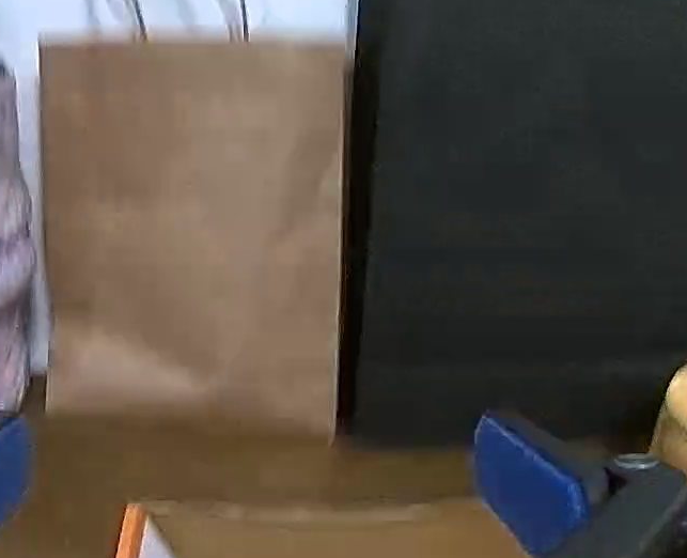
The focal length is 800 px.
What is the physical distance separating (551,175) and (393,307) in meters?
0.129

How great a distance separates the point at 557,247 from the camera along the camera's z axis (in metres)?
0.501

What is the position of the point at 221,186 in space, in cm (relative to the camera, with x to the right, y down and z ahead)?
(-7.8, -5.9, 50.5)

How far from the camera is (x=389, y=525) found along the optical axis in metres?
0.375

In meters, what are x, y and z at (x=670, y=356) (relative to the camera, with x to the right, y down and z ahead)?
(0.236, 0.058, 0.540)

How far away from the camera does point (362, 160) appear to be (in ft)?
1.613

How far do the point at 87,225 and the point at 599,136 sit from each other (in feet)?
1.119

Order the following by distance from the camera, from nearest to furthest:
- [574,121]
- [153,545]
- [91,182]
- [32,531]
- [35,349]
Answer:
[153,545] → [32,531] → [574,121] → [91,182] → [35,349]

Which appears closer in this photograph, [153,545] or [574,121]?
[153,545]

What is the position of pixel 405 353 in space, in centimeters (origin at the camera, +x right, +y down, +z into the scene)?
(4.1, 4.8, 51.8)

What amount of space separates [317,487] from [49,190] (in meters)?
0.268

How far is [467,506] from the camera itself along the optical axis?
0.387m

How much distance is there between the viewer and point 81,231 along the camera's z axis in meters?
0.521

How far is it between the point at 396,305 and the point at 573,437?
17.4 cm

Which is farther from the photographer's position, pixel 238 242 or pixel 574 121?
pixel 238 242

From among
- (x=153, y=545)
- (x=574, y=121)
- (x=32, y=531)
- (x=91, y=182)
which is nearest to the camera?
(x=153, y=545)

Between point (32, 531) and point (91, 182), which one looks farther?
point (91, 182)

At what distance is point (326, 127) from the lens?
1.645ft

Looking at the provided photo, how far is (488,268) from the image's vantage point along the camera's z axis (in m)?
0.502

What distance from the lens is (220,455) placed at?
0.519 meters

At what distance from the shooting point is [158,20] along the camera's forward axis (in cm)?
51.6

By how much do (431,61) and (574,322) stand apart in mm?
199

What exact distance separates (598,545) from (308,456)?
0.456 metres
